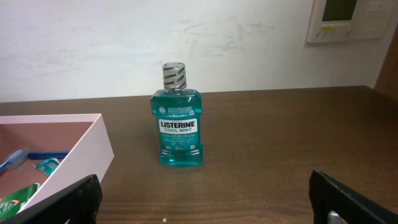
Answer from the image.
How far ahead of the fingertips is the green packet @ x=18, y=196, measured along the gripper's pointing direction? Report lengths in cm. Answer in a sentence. Along where the gripper points, the separation between its tips and the green packet @ x=18, y=196 is 11.7 cm.
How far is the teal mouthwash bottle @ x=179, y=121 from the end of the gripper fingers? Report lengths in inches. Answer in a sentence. Right now, the teal mouthwash bottle @ x=179, y=121 is 8.7 in from the gripper tips.
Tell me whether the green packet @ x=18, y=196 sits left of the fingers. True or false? true
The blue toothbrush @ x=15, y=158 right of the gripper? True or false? false
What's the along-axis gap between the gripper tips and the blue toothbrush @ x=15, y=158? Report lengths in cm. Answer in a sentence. In the pointing direction, the distance still to close between the jaws and the blue toothbrush @ x=15, y=158 is 20.7 cm.
